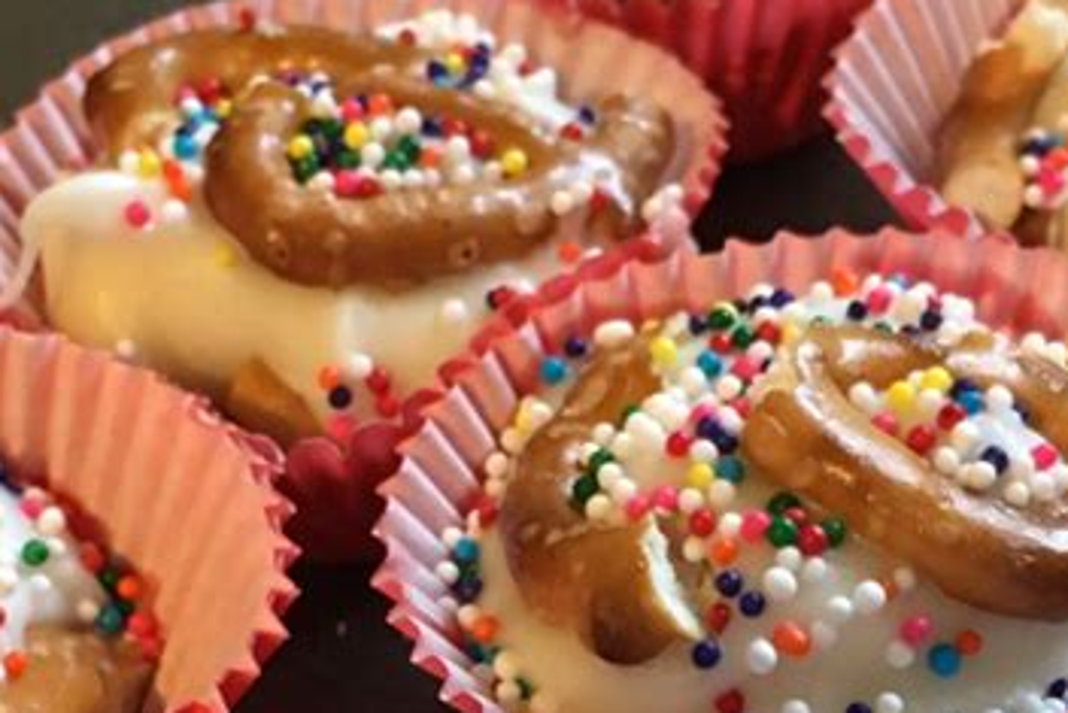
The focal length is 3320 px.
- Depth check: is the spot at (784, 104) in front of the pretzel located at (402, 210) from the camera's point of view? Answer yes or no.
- no
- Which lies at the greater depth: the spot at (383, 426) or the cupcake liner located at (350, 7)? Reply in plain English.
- Probably the cupcake liner located at (350, 7).
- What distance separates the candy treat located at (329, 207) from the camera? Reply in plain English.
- The depth is 19 centimetres.
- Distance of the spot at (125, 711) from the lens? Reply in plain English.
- Its depth is about 19 centimetres.
